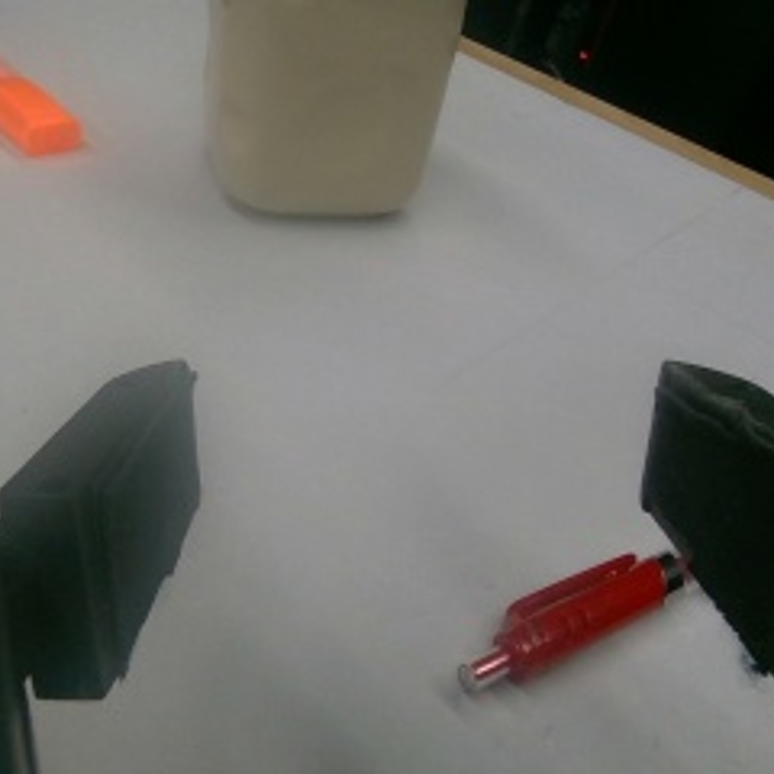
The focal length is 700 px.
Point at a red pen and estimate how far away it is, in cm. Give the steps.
Location: (575, 611)
Endpoints: (552, 586), (583, 642)
Apparent span = sqrt((583 - 552)^2 + (642 - 586)^2) = 64 px
Physical span: about 1.4 cm
Distance from the camera = focal length * physical span / apparent span = 700 * 1.4 / 64 = 15.3 cm
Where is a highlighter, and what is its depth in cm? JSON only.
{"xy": [17, 108], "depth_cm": 27.3}
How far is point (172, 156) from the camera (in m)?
0.293
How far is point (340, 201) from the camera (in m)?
0.267
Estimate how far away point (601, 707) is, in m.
0.149
